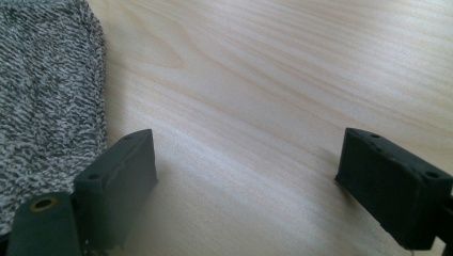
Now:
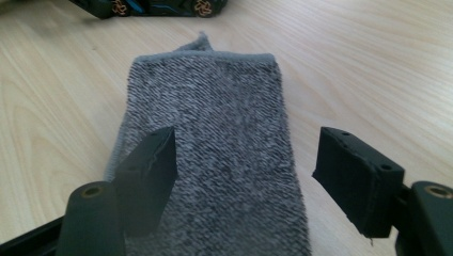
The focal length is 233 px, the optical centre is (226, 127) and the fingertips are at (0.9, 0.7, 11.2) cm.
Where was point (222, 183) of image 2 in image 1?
out of view
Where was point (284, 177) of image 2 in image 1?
[83, 147]
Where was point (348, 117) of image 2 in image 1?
[199, 64]
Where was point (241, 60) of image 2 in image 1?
[32, 3]
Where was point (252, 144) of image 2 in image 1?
[44, 111]
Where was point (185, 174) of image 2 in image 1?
out of view
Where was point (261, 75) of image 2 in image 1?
[61, 20]
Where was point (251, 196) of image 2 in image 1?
[17, 183]
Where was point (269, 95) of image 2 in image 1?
[73, 44]
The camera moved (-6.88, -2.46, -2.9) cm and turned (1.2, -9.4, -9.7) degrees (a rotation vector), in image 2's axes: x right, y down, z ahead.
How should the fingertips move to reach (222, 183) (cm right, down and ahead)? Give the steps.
Same point in image 1: out of view, so can't triangulate
Depth ≈ 10.9 cm
Right of the camera = (x - centre x) × depth / focal length = (222 - 226) × 10.9 / 233 = -0.2 cm
Down from the camera = (y - centre y) × depth / focal length = (183 - 127) × 10.9 / 233 = 2.6 cm
Offset = (right, down, depth) - fingertips = (-0.2, 2.6, 10.9) - (0.9, 0.7, 11.2) = (-1.1, 1.9, -0.3) cm
Would closing now pinch that exact spot? maybe
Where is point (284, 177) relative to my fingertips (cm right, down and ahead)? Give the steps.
Same point in image 1: (83, 147)
Lens distortion: small
With the camera's turn undone = (83, 147) rotated by (-1.2, 9.4, 9.7) degrees = (129, 131)
Disparity in x = 129 - 284 = -155 px
Pixels from centre = 129 - 226 = -97 px
Depth = (focal length × move right - pixels from centre × move ahead) / disparity = (233 × (-6.88) - (-97) × (-2.9)) / (-155) = (-1603.04 - 281.3) / (-155) = -1884.34 / (-155) = 12.2 cm
Right of the camera = (x - centre x) × depth / focal length = (284 - 226) × 12.2 / 233 = 3.0 cm
Down from the camera = (y - centre y) × depth / focal length = (177 - 127) × 12.2 / 233 = 2.6 cm
Offset = (right, down, depth) - fingertips = (3.0, 2.6, 12.2) - (0.9, 0.7, 11.2) = (2.1, 1.9, 1.0) cm
Would closing now pinch that exact spot? no
